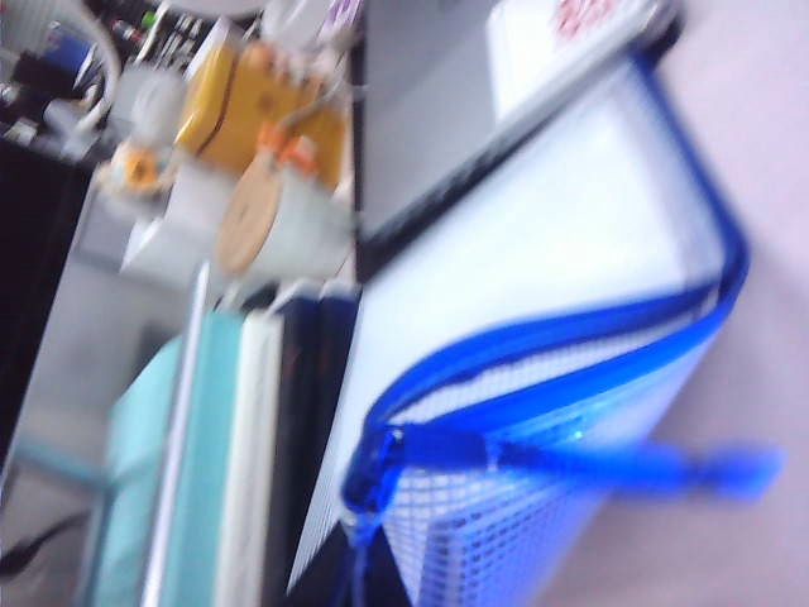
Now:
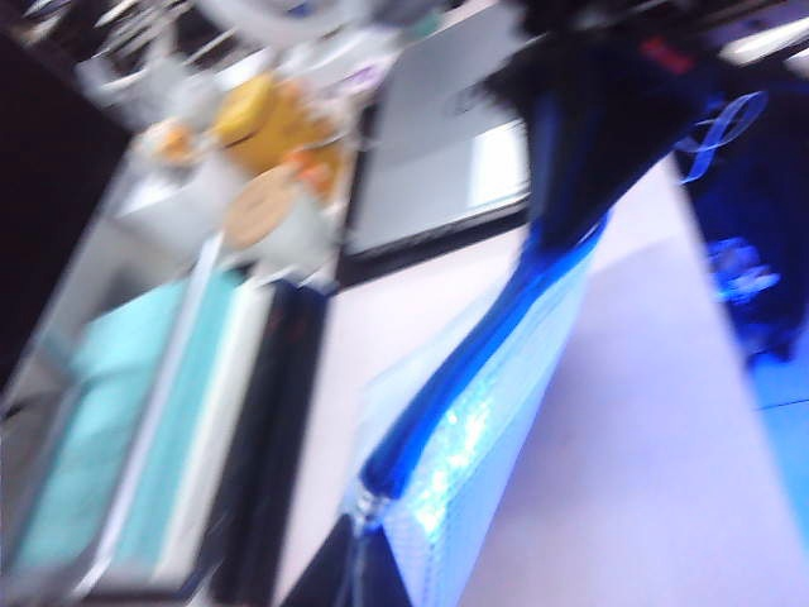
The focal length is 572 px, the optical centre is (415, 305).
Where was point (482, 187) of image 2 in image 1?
[507, 87]
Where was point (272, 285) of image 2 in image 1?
[282, 311]
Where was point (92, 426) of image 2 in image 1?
[118, 547]
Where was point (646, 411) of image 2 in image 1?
out of view
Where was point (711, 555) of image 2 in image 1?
out of view
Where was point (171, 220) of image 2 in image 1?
[170, 261]
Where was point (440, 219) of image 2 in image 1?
[463, 156]
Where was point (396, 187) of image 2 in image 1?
[400, 133]
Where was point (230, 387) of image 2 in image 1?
[254, 464]
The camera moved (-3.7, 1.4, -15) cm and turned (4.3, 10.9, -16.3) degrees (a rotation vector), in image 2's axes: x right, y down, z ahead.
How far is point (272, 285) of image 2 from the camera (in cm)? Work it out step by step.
Match in image 1: (282, 311)
Lens distortion: small
Without the rotation = (282, 311) rotated by (-4.3, -10.9, 16.3) degrees = (159, 299)
Parallax in x = 159 - 272 = -113 px
Pixels from centre = 159 - 415 = -256 px
Depth = (focal length · move right - pixels from centre · move ahead) / parallax = (572 · (-3.7) - (-256) · (-15)) / (-113) = (-2116.4 - 3840) / (-113) = -5956.4 / (-113) = 52.7 cm
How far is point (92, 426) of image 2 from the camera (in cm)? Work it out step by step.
Match in image 1: (118, 547)
Lens distortion: small
Without the rotation = (118, 547) rotated by (-4.3, -10.9, 16.3) degrees = (-127, 510)
Parallax in x = -127 - 92 = -219 px
Pixels from centre = -127 - 415 = -542 px
Depth = (focal length · move right - pixels from centre · move ahead) / parallax = (572 · (-3.7) - (-542) · (-15)) / (-219) = (-2116.4 - 8130) / (-219) = -10246.4 / (-219) = 46.8 cm
